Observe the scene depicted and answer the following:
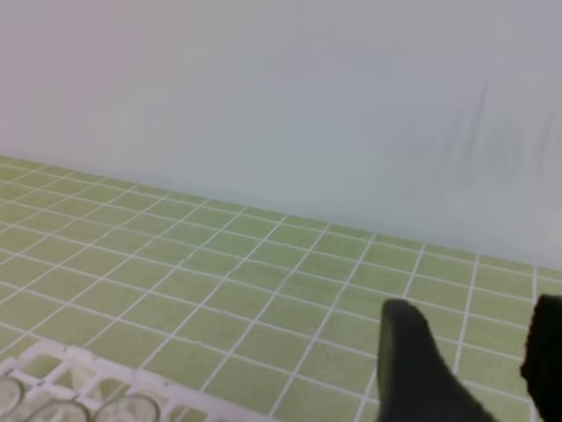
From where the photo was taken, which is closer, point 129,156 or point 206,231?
point 206,231

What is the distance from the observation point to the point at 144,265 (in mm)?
473

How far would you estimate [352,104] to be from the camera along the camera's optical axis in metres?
0.50

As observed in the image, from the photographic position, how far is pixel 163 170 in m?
0.62

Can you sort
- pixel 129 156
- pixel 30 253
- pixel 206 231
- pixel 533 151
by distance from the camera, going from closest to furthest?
pixel 533 151
pixel 30 253
pixel 206 231
pixel 129 156

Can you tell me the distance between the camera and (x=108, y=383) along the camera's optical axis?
0.26 m

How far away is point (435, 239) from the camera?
0.52 m

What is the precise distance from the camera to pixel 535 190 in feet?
1.53

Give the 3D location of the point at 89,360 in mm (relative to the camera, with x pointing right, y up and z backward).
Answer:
(-90, -67, -266)

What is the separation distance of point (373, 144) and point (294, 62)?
10.7 cm

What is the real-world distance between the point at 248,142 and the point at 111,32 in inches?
7.31

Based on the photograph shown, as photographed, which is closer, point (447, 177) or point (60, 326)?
point (60, 326)

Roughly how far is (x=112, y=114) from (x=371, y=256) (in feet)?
1.11

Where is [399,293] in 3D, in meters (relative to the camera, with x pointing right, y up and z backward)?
(0.107, -0.056, -0.444)

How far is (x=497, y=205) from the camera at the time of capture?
1.591 feet

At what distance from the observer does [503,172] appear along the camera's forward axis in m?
0.47

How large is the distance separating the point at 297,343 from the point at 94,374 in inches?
6.33

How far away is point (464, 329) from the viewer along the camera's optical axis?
404 millimetres

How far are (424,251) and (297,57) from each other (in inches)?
8.57

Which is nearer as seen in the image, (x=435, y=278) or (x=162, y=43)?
(x=435, y=278)

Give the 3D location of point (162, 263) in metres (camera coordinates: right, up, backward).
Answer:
(-0.097, -0.033, -0.477)

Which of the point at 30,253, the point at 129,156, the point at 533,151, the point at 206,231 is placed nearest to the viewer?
the point at 533,151
